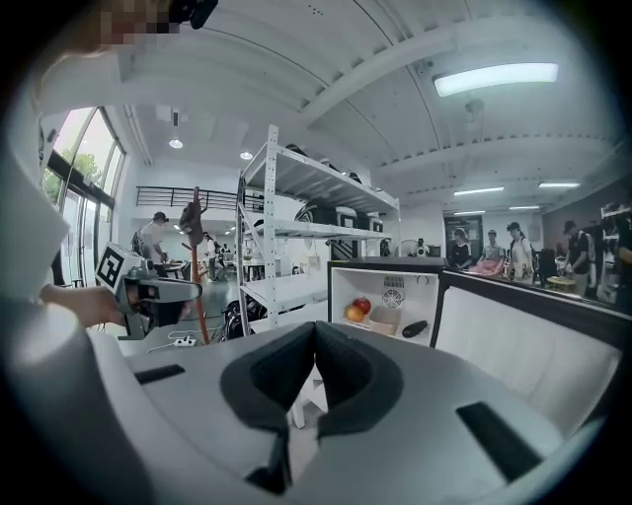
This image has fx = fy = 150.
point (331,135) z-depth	1.78 m
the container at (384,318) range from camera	0.58 m
